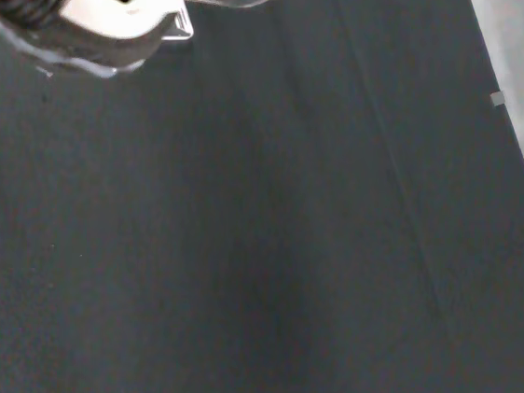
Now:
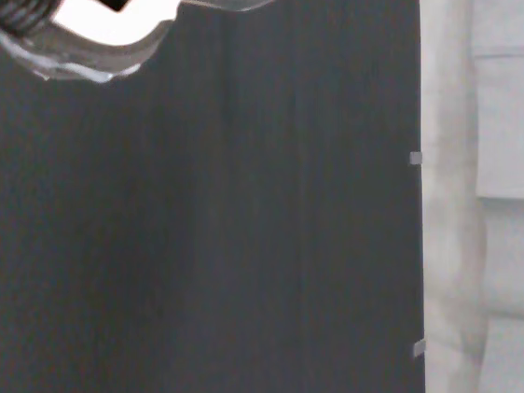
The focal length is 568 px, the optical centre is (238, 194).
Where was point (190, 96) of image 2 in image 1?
[261, 101]
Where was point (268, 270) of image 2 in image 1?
[385, 250]
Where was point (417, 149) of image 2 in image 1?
[496, 90]
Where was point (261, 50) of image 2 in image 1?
[314, 37]
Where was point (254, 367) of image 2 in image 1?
[401, 350]
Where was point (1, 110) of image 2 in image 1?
[101, 165]
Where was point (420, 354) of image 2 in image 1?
out of view
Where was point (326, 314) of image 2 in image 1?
[456, 279]
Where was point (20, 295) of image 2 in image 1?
[166, 332]
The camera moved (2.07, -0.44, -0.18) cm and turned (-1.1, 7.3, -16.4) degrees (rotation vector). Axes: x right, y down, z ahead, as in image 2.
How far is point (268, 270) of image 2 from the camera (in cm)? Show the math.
Match in image 1: (385, 250)
Lens distortion: small
Corrected for the turn = (385, 250) rotated by (1.1, -7.3, 16.4) degrees = (291, 266)
Parallax in x = 291 − 268 = 23 px
Pixels from centre = 291 − 238 = 53 px
Depth = (focal length × move right − pixels from centre × move ahead) ÷ parallax = (568 × 2.07 − 53 × (-0.18)) ÷ 23 = (1175.76 − (-9.54)) ÷ 23 = 1185.3 ÷ 23 = 51.5 cm
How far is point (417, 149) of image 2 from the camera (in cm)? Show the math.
Match in image 1: (496, 90)
Lens distortion: small
Corrected for the turn = (496, 90) rotated by (1.1, -7.3, 16.4) degrees = (433, 148)
Parallax in x = 433 − 417 = 16 px
Pixels from centre = 433 − 238 = 195 px
Depth = (focal length × move right − pixels from centre × move ahead) ÷ parallax = (568 × 2.07 − 195 × (-0.18)) ÷ 16 = (1175.76 − (-35.1)) ÷ 16 = 1210.86 ÷ 16 = 75.7 cm
